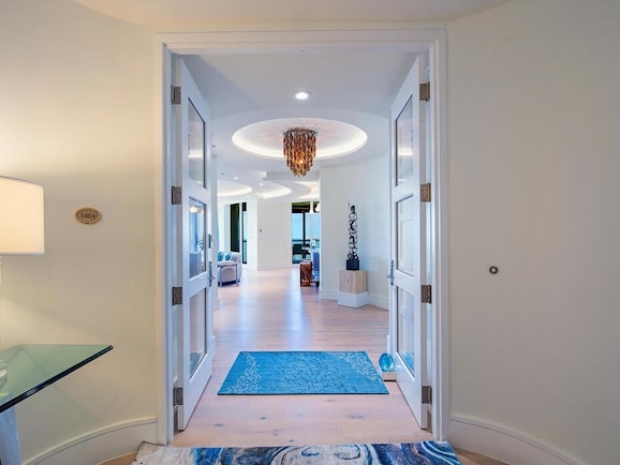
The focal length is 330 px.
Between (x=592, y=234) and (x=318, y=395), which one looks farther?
(x=318, y=395)

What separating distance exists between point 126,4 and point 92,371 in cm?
210

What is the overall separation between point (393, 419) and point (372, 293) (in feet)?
12.4

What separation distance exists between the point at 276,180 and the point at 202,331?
5.28 m

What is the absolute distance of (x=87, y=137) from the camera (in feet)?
6.07

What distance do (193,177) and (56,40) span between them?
107 centimetres

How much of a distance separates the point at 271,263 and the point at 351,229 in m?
6.47

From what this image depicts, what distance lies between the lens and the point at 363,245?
6.32 metres

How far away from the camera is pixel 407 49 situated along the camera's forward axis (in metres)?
2.12

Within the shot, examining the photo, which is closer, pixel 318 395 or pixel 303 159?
pixel 318 395

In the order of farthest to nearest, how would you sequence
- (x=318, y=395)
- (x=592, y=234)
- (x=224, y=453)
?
(x=318, y=395)
(x=224, y=453)
(x=592, y=234)

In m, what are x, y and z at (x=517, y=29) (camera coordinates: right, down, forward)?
(1.17, -1.15, 1.91)

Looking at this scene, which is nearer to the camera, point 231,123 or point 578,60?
point 578,60

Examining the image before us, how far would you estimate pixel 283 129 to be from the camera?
4.59 meters

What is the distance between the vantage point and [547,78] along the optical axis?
182cm

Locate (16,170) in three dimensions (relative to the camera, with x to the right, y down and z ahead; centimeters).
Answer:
(-155, -33, 168)

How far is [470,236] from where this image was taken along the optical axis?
2006 millimetres

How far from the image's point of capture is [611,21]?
5.19 ft

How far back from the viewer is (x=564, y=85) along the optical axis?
5.76 feet

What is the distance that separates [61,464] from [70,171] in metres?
1.61

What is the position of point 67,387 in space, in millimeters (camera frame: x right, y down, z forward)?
(-1374, 875, 1786)

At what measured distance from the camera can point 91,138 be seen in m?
1.86

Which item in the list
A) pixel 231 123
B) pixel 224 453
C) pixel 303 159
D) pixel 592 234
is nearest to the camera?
pixel 592 234
